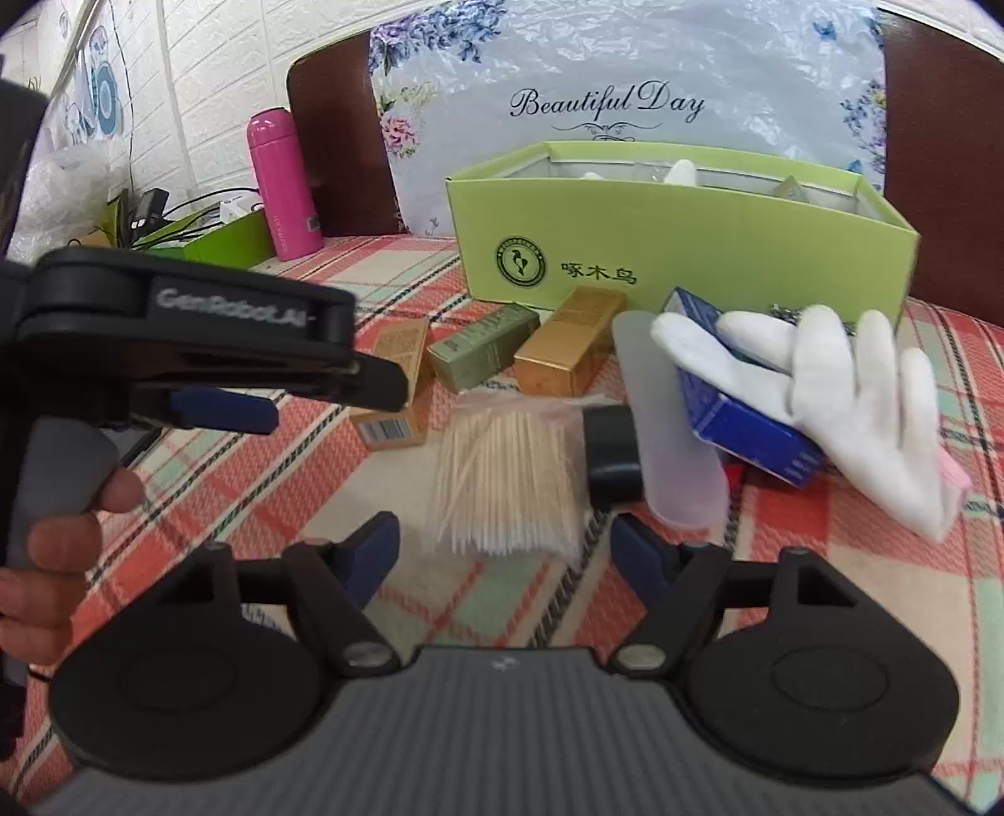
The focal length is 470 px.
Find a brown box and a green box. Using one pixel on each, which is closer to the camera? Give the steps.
Brown box: at (559, 361), depth ~ 21.2 cm
Green box: at (475, 352), depth ~ 23.6 cm
Depths: 21.2 < 23.6
Answer: brown box
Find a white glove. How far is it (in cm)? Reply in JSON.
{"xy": [866, 406], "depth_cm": 12.5}
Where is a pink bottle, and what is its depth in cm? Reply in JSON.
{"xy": [273, 142], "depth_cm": 43.2}
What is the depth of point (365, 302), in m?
0.345
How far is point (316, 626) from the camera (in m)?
0.062
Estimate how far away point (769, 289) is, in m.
0.209
